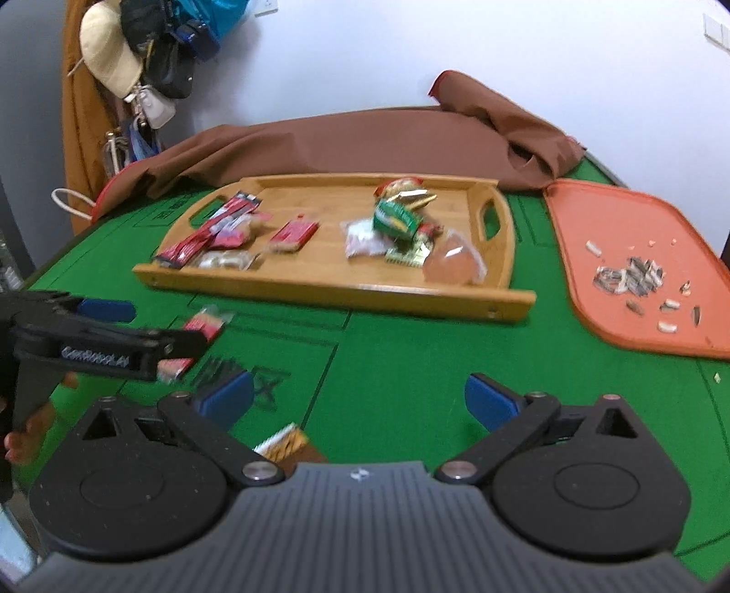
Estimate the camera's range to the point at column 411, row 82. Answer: 82.6cm, roughly.
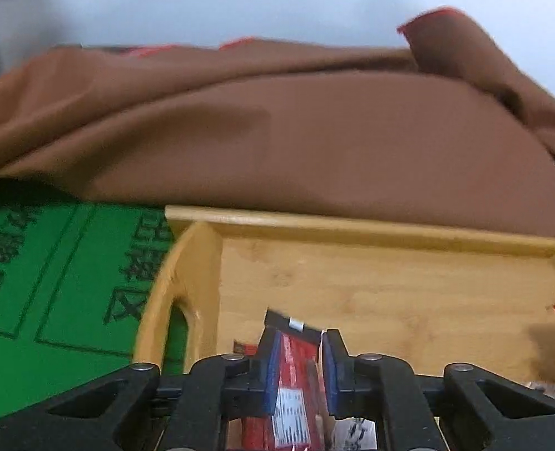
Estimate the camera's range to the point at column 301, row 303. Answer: 26.0cm, roughly.
